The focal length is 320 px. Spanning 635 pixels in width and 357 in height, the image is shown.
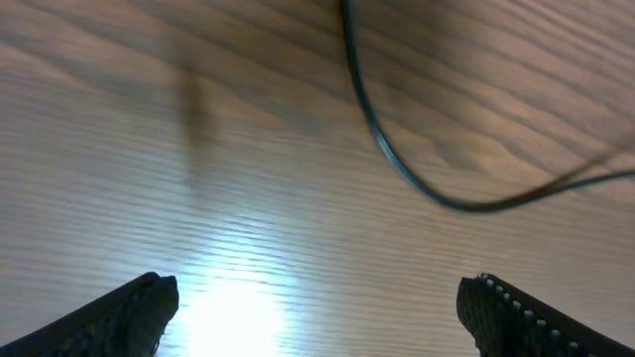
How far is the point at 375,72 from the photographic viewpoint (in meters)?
0.157

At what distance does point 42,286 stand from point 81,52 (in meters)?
0.106

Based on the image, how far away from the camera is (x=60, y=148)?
135 millimetres

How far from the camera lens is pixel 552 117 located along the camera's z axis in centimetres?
18.4

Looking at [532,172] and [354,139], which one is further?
[532,172]

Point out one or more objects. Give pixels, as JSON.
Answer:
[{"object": "cable", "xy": [401, 167]}]

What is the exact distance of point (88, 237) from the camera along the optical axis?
0.145m

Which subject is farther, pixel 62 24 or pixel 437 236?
pixel 437 236

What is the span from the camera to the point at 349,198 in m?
0.168

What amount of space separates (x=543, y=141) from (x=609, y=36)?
6.8cm

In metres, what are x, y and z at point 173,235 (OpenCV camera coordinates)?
(-0.070, 0.027, 0.153)

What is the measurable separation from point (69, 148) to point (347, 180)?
0.125 metres

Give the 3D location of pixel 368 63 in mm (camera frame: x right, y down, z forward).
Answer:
(24, -56, 155)

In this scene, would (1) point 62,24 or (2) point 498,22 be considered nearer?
(1) point 62,24

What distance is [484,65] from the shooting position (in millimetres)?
168

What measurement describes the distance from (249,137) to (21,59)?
0.305 ft

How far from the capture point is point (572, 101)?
184mm

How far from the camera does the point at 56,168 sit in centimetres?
13.7
